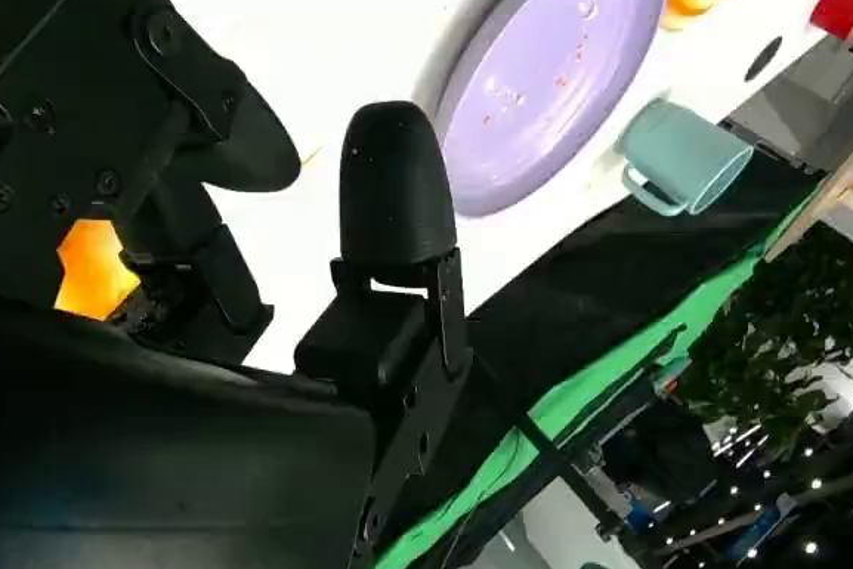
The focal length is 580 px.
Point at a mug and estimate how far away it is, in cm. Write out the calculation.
Pixel: (676, 158)
Edges: (622, 131), (724, 191)
Apparent span = sqrt((724 - 622)^2 + (191 - 131)^2) = 118 px
Actual span ≈ 11.8 cm
Distance from the camera = focal length * actual span / apparent span = 580 * 11.8 / 118 = 58.0 cm
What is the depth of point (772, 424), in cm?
385.8
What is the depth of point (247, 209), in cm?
28.8
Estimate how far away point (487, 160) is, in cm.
40.5
